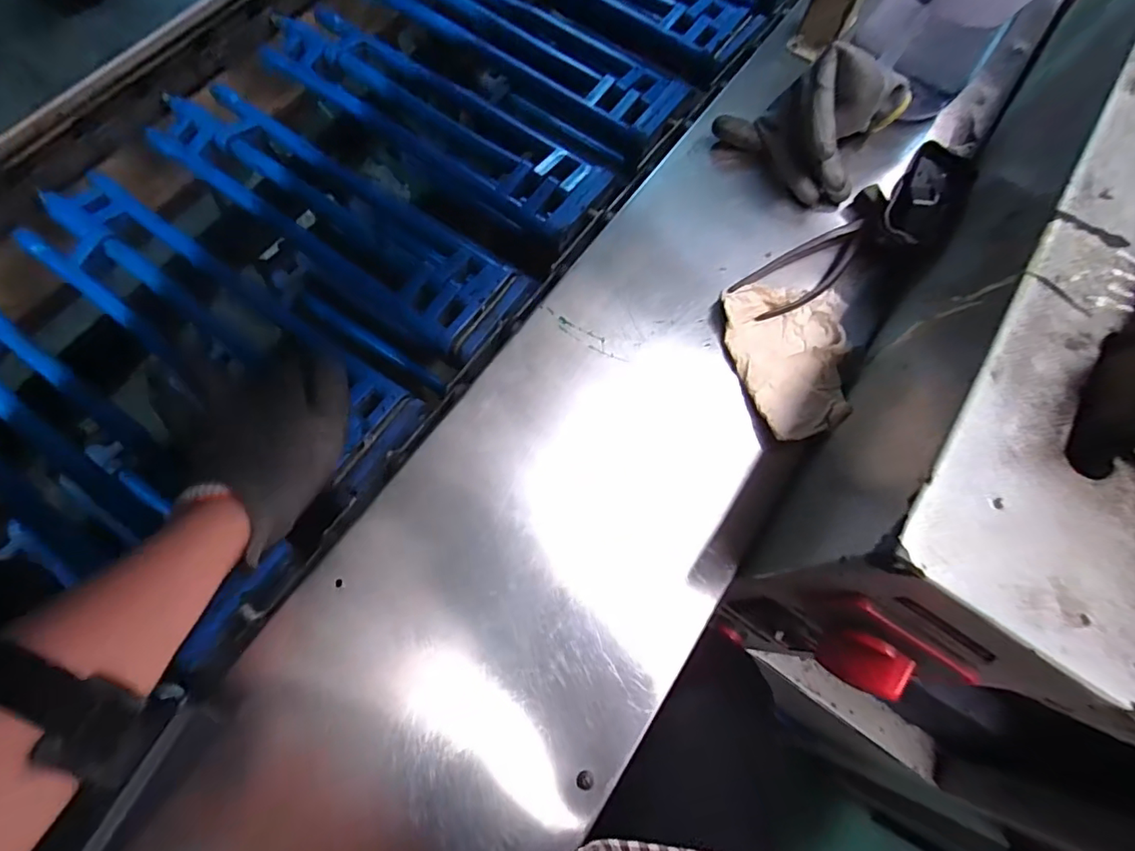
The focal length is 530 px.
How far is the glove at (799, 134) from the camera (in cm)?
44.2
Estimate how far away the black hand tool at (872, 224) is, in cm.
42.0
